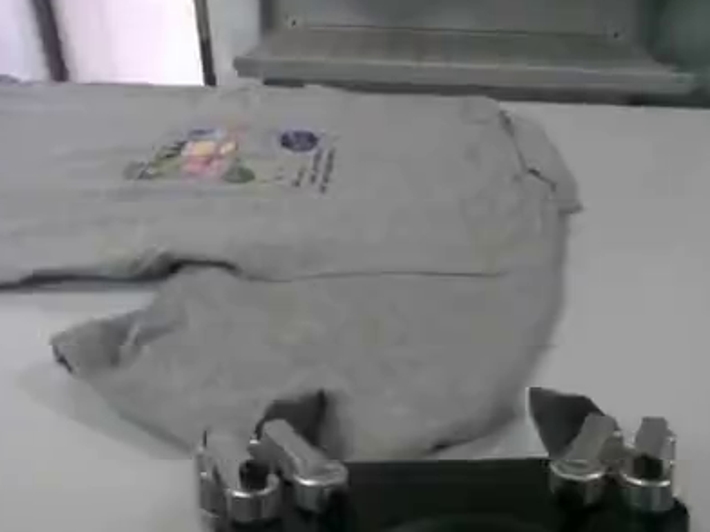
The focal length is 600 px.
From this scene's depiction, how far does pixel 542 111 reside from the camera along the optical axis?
63.6 centimetres

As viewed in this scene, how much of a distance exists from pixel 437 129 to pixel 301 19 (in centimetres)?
110.0

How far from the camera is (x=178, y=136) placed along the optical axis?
540mm

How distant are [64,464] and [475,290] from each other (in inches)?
7.56

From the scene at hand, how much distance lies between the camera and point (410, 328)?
0.890ft

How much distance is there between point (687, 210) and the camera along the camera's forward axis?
1.302 feet

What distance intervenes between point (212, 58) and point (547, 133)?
2.490 feet

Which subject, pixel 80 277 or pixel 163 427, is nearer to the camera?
pixel 163 427

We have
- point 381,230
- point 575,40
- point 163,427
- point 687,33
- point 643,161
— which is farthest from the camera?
point 575,40

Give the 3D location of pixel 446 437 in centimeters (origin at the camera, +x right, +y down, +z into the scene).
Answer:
(3.3, 6.1, 21.1)

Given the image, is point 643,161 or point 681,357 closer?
point 681,357

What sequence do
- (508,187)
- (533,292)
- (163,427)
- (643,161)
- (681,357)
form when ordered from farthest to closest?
(643,161) > (508,187) > (533,292) > (681,357) > (163,427)

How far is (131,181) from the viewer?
44.5 centimetres

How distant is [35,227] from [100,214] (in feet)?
0.119

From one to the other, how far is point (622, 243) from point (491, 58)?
970mm

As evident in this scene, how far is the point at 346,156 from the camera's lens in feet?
1.612

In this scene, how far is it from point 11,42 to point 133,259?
1933mm

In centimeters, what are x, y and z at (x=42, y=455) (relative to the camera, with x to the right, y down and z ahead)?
(-10.8, 6.6, 21.7)

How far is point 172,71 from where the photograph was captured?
1.864 meters

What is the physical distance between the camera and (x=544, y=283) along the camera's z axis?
0.305m

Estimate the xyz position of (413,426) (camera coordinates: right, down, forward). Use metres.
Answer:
(0.022, 0.058, 0.216)

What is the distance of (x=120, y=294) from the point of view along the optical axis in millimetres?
313
